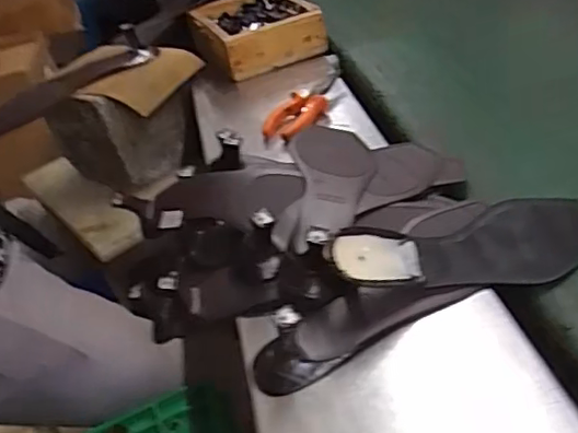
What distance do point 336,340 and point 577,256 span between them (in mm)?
223

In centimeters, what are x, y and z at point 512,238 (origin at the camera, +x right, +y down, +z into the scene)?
(19.2, 1.9, 51.9)

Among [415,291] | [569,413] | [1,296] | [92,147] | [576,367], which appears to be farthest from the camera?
[92,147]

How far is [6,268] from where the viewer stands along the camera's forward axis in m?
0.819

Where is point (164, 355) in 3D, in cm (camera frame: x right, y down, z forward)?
(-14.2, 16.2, 75.0)

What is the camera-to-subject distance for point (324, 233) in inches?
18.90

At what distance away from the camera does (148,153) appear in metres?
0.916

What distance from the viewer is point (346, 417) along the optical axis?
1.360 feet

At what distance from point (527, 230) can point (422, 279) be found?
0.119 m

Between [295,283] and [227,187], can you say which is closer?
[295,283]

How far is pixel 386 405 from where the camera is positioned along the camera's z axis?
414mm

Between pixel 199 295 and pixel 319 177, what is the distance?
0.150m

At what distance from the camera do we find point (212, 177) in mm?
596

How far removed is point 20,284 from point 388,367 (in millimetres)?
559

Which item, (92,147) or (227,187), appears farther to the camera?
(92,147)

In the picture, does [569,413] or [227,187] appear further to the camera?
[227,187]

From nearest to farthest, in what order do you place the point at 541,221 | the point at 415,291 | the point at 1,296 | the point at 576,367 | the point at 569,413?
1. the point at 569,413
2. the point at 576,367
3. the point at 415,291
4. the point at 541,221
5. the point at 1,296

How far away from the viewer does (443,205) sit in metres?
0.560

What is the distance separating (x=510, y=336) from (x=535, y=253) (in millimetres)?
105

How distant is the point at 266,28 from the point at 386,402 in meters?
0.612

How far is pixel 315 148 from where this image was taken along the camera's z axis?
0.628 meters

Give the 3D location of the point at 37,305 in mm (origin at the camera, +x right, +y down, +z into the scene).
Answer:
(-300, 108, 800)

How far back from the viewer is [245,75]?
35.61 inches
